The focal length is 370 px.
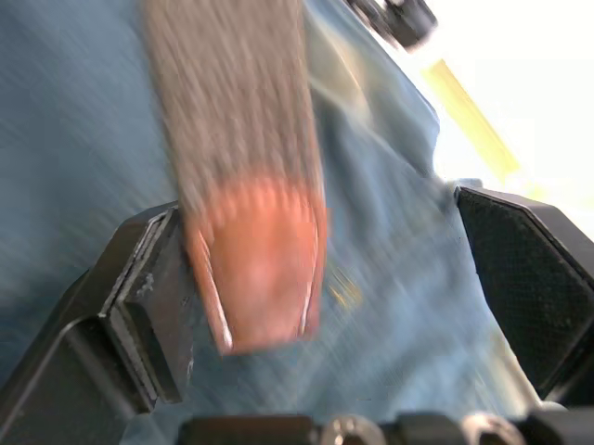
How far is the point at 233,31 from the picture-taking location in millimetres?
83

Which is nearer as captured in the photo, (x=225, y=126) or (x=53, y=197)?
(x=225, y=126)

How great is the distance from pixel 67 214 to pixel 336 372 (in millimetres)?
119

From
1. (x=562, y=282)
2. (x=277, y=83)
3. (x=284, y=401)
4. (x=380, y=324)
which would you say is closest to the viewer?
(x=562, y=282)

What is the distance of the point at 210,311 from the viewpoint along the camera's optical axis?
3.29 inches

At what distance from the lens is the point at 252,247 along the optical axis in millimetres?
83

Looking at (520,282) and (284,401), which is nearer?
(520,282)

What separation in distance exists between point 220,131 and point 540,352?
79mm

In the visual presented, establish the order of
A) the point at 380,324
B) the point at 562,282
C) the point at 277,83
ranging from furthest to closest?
the point at 380,324, the point at 277,83, the point at 562,282

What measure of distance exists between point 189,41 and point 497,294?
0.091 m

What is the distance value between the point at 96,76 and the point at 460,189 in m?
0.143

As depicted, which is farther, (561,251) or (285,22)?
(285,22)

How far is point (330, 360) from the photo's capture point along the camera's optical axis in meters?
0.155

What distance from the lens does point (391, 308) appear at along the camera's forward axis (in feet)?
0.645

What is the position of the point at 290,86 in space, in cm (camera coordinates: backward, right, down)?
(-8.7, -0.2, -3.2)

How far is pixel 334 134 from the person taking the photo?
21.8cm

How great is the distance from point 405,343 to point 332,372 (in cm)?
5.7

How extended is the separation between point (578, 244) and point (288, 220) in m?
0.057

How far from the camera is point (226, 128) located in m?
0.082

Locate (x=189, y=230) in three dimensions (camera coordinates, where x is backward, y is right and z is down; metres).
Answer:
(-0.078, -0.023, 0.002)

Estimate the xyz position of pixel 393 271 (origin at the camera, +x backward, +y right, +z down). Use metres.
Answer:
(-0.209, 0.056, 0.030)

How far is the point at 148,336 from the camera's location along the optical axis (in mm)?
63

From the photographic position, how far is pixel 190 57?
81mm
